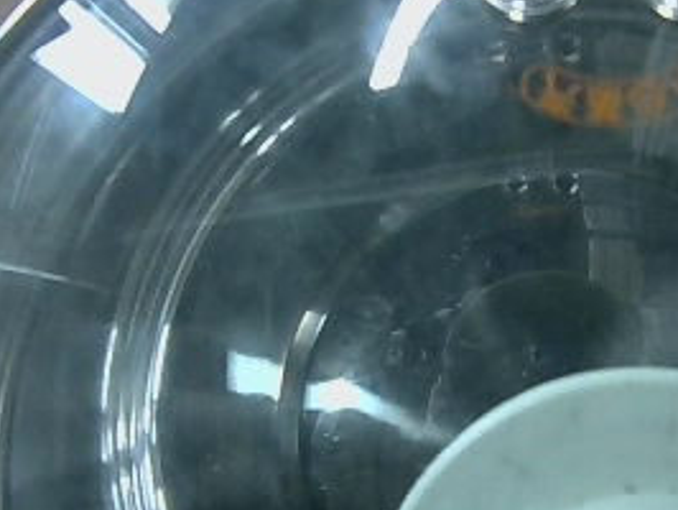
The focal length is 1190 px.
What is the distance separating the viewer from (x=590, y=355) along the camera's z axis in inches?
5.94

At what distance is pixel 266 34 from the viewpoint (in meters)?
0.192

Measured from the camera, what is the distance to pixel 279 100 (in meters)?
0.203

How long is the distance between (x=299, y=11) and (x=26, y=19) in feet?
0.131

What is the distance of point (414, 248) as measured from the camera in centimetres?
20.3

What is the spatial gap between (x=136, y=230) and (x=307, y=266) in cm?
2.9

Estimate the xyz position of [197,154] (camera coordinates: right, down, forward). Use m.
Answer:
(-0.022, -0.016, 0.193)

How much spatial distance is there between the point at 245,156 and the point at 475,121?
0.132 feet

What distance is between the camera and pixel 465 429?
151 millimetres

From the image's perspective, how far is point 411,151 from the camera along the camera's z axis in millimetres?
208

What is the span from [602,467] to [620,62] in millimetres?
97

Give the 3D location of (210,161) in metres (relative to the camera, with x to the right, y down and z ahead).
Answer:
(-0.020, -0.015, 0.198)

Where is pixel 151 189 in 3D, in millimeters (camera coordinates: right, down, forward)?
(-28, -10, 188)

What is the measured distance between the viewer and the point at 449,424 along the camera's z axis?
0.154 meters

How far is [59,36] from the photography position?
7.13 inches

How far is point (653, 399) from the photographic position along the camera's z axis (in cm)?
13.7

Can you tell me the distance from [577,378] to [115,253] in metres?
0.079

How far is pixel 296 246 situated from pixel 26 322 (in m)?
0.044
